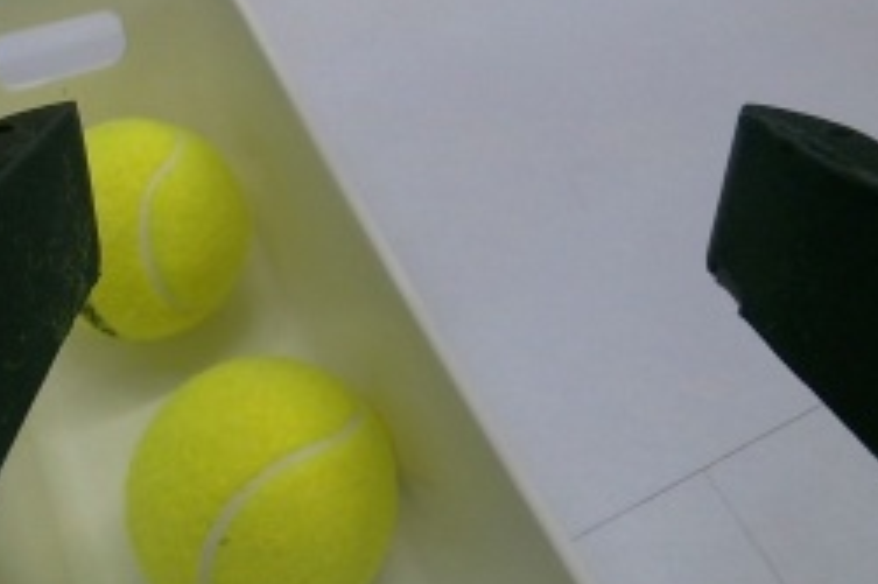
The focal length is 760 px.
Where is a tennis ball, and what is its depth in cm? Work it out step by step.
Location: (260, 480)
Opposite edges: (127, 493), (397, 493)
Apparent size = 397 - 127 = 270 px
Real size ≈ 6.4 cm
Distance from the camera = focal length · real size / apparent size = 760 · 6.4 / 270 = 18.0 cm
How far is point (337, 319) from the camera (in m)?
0.207
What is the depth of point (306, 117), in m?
0.185
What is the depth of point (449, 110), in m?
0.321
